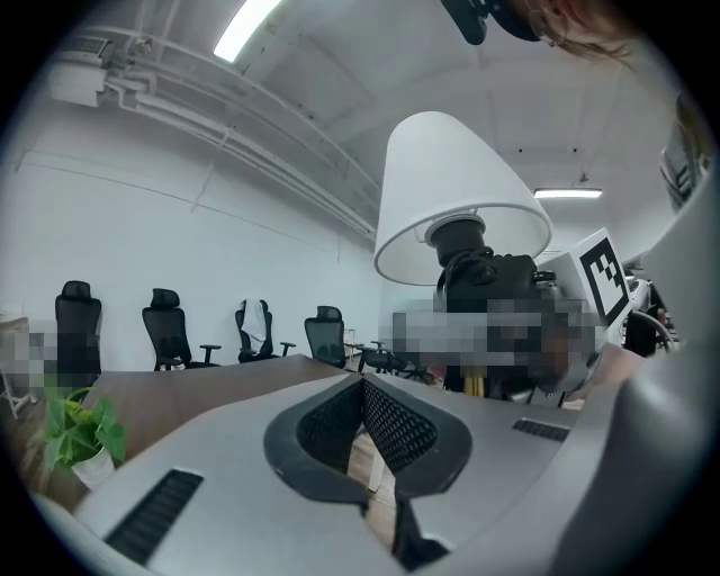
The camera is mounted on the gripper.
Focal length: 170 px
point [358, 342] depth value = 362.1 cm.
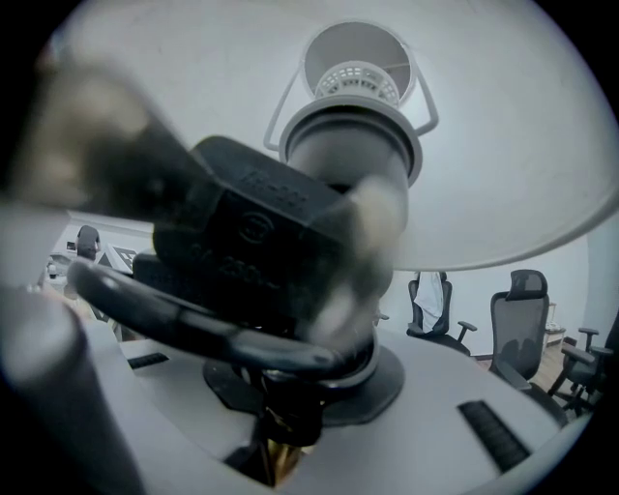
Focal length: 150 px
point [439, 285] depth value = 120.9 cm.
